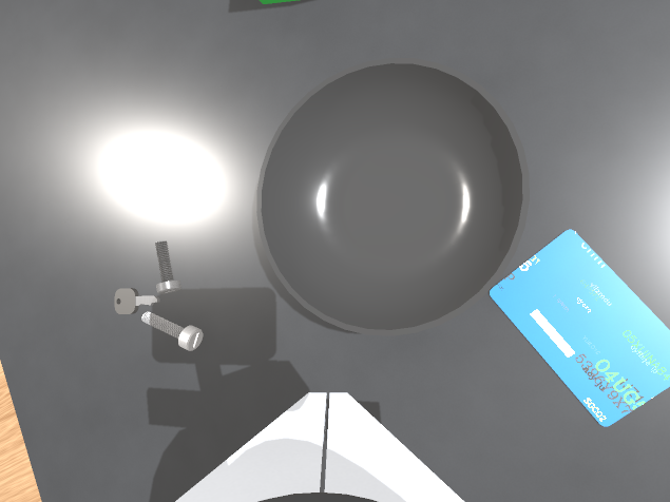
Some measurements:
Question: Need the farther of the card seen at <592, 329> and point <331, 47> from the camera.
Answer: Point <331, 47>.

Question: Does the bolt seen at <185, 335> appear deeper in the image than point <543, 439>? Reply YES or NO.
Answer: YES.

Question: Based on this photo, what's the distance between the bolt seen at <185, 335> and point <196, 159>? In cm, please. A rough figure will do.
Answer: 12 centimeters.

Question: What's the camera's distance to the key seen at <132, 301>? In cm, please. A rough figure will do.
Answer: 32 centimeters.

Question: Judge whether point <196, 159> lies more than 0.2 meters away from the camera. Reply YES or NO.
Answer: YES.

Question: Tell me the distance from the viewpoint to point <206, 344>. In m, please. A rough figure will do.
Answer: 0.30 meters.

